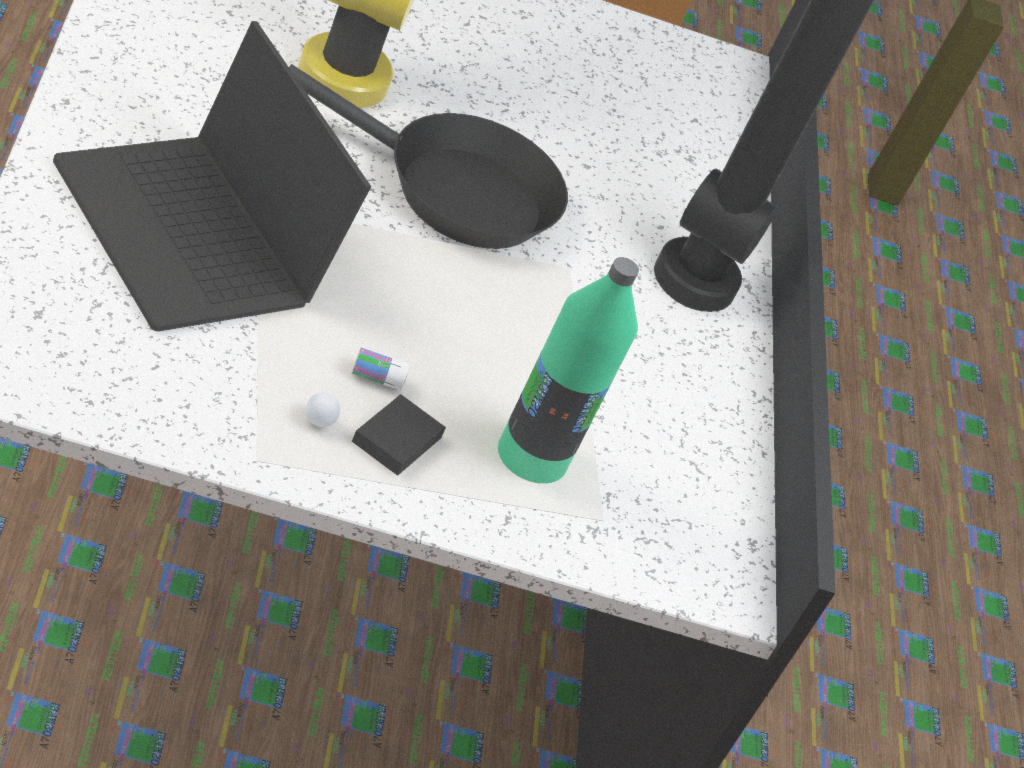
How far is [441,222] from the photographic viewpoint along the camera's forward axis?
110.74 inches

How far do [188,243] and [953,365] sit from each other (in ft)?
6.69

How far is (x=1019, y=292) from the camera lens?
14.798ft

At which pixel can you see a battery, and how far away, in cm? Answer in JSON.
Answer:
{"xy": [380, 368], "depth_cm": 258.6}

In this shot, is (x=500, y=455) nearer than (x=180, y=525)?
Yes

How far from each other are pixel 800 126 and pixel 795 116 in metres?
0.02

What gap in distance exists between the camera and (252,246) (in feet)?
8.81

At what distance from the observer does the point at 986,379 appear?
426.6 cm

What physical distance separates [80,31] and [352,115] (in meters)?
0.38

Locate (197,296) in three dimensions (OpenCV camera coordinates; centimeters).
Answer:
(-36.9, -10.3, 259.3)

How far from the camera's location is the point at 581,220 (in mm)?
2960

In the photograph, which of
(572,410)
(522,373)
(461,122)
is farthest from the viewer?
(461,122)

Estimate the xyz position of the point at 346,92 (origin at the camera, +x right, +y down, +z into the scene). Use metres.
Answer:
(-0.221, -0.388, 2.942)

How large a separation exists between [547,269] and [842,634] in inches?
42.76

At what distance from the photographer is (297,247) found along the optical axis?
8.700 ft

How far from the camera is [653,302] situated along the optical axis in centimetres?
288.7

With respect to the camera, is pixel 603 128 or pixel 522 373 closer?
pixel 522 373

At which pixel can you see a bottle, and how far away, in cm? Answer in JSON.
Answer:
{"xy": [571, 376], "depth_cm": 246.2}

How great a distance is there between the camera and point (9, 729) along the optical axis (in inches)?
117.69
